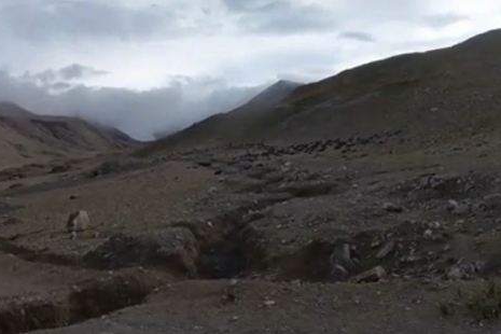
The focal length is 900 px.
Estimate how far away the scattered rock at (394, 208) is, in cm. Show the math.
Endpoints: (382, 207), (403, 209)
True size ≈ 34.8 cm
Apparent size = √((403 − 382)² + (209 − 207)²) = 21 px
Depth = focal length × true size / apparent size = 900 × 34.8 / 21 = 1491.4 cm
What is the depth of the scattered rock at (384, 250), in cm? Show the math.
Endpoints: (376, 258), (394, 241)
True size ≈ 33.5 cm
Apparent size = √((394 − 376)² + (258 − 241)²) = 25 px
Depth = focal length × true size / apparent size = 900 × 33.5 / 25 = 1206.0 cm
